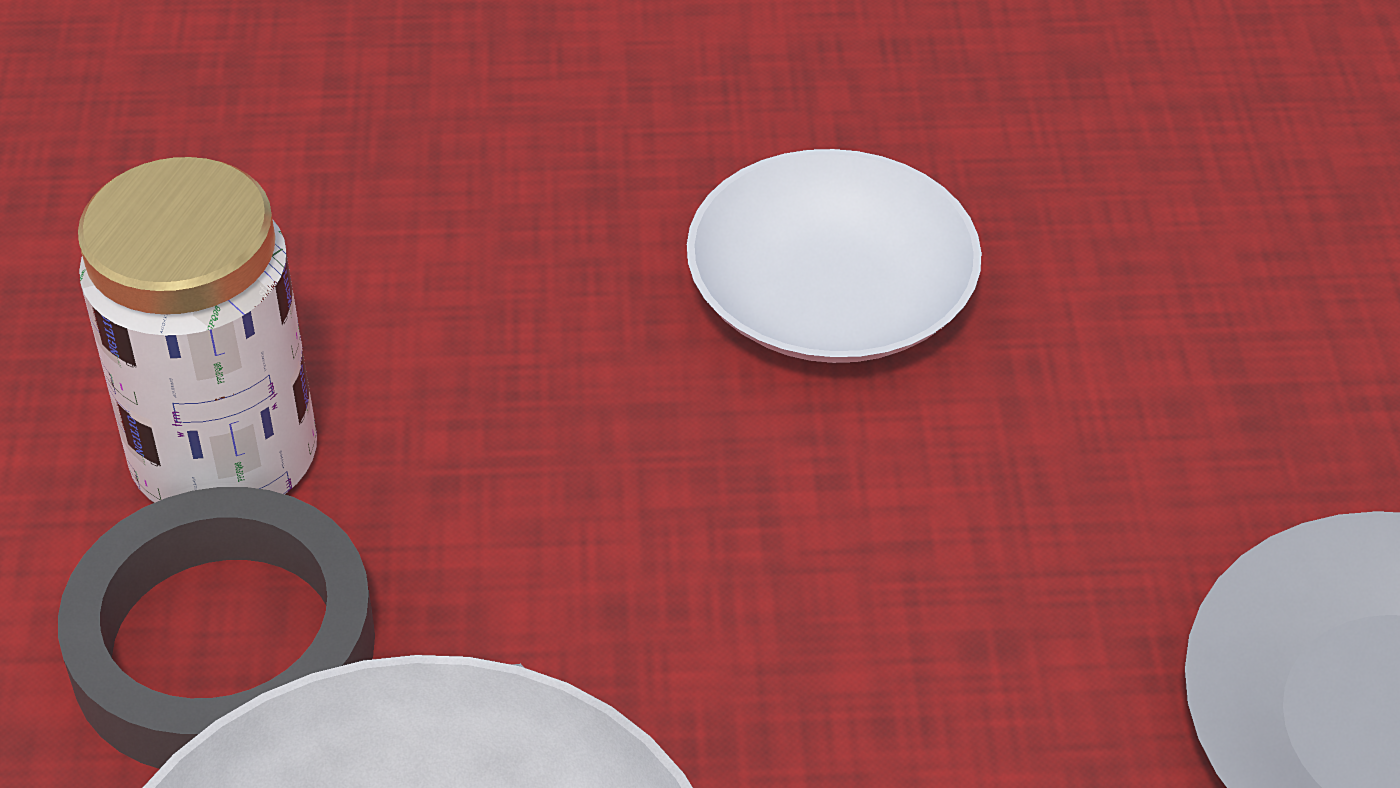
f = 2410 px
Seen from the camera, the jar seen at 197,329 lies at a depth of 79.2 centimeters.
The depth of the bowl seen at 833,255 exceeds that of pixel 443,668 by 21.6 centimeters.
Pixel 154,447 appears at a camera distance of 83.8 centimeters.
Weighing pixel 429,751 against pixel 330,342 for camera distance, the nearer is pixel 429,751.
